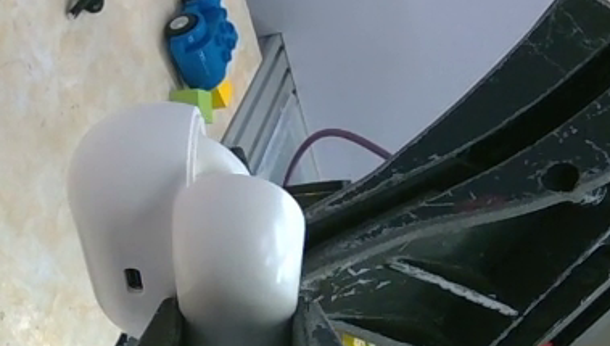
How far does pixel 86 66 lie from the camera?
444 mm

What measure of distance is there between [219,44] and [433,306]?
39.9 centimetres

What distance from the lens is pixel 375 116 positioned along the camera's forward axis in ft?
2.84

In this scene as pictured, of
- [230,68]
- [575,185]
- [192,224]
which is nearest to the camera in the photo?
[192,224]

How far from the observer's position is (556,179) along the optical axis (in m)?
0.18

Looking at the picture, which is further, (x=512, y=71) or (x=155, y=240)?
(x=512, y=71)

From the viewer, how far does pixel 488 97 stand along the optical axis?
7.61 inches

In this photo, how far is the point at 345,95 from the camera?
2.804 ft

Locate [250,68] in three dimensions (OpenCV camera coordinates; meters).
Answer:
(-0.059, -0.108, 0.732)

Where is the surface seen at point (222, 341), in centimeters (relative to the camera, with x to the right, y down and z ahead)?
(-1.5, 3.1, 12.6)

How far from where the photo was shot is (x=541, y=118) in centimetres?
19.0

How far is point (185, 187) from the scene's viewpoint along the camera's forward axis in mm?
121

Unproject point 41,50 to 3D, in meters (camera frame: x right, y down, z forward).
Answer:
(-0.155, -0.071, 0.400)

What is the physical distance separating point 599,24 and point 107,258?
141 millimetres

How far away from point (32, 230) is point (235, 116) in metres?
0.33

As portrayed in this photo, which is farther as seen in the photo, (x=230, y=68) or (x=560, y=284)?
(x=230, y=68)

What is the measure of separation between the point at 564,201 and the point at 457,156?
34 mm

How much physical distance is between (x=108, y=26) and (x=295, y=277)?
391 millimetres

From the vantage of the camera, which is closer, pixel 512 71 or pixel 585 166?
pixel 585 166

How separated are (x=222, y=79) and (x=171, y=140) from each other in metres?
0.46

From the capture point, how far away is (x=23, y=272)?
36.7 cm

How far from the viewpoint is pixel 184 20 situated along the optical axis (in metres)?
0.55

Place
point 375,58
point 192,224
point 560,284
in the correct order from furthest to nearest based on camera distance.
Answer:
point 375,58 > point 560,284 > point 192,224
